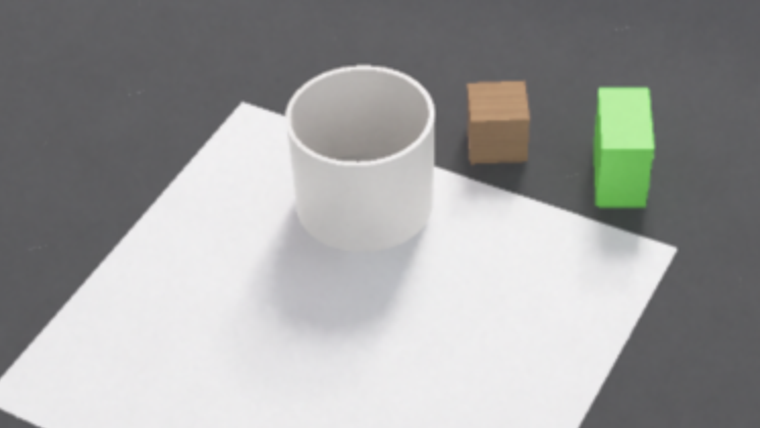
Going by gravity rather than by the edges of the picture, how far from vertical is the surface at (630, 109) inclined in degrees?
90
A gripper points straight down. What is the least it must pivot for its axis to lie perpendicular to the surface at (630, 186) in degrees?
90
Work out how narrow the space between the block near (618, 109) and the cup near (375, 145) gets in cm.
11.1
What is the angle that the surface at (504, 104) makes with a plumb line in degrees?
90
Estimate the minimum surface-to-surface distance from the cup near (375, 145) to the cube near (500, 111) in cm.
3.5
